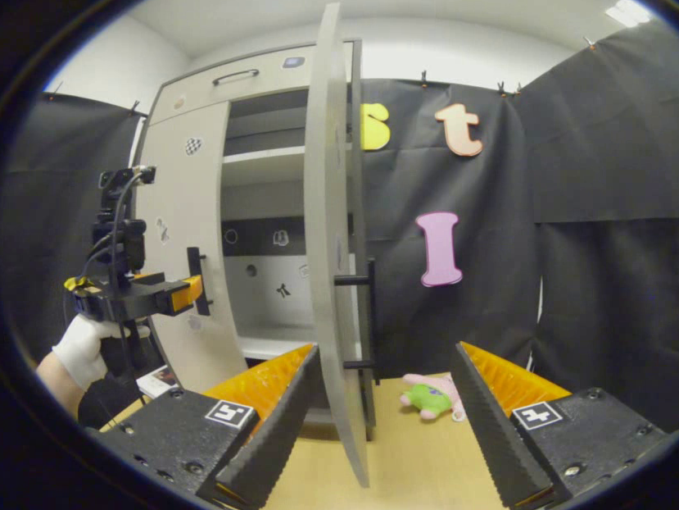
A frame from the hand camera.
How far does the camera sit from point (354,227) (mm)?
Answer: 419 mm.
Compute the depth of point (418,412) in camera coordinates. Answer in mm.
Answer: 652 mm.
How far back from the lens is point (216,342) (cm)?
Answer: 49.1 cm.
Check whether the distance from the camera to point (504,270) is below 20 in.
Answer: No.
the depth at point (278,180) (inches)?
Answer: 27.6 in.
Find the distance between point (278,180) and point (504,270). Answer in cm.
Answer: 93.2 cm.
